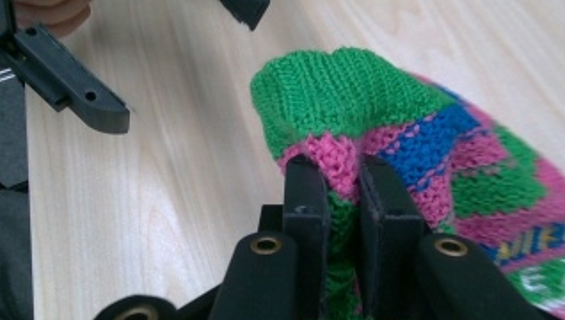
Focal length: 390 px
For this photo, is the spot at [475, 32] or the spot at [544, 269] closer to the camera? spot at [544, 269]
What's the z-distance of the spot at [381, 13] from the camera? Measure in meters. 0.247
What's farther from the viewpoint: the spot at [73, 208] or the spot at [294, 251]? spot at [73, 208]
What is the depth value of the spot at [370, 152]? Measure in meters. 0.110
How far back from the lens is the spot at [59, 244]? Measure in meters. 0.210
